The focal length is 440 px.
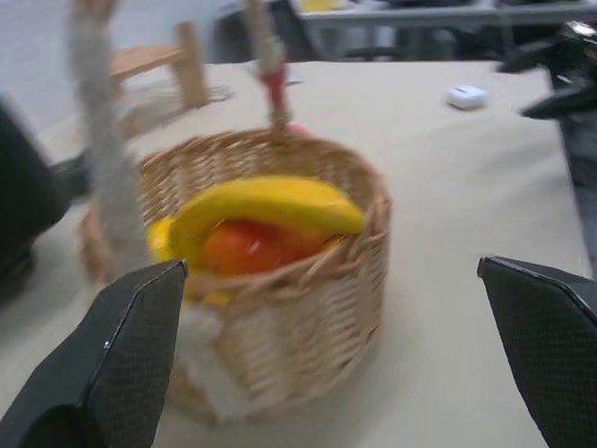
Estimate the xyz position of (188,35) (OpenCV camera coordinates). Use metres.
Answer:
(-0.172, -0.294, 0.678)

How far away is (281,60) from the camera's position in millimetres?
315

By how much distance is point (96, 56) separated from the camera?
0.15m

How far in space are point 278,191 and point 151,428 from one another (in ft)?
0.56

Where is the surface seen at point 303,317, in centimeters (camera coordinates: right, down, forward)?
(0.2, 4.6, 21.3)

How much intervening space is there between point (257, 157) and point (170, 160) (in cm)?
7.0

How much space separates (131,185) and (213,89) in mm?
664

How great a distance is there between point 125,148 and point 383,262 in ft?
0.50

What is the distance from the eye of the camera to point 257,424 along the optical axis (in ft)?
0.80

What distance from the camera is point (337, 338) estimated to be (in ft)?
0.77

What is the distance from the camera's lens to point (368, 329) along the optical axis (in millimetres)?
255

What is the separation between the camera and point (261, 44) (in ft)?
0.99

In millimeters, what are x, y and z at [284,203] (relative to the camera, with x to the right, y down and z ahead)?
(-7, -11, 230)

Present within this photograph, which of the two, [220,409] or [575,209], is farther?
[575,209]

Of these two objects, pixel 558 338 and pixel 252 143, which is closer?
pixel 558 338

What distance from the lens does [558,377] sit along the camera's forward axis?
2.89 inches

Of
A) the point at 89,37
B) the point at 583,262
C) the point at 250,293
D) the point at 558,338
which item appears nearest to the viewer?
the point at 558,338

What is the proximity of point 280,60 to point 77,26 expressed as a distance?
0.605 ft

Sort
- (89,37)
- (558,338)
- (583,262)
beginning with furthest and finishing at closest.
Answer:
(583,262)
(89,37)
(558,338)

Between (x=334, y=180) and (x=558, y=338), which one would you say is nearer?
(x=558, y=338)

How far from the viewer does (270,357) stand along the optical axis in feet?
0.72

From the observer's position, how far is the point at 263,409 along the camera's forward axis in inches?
9.48
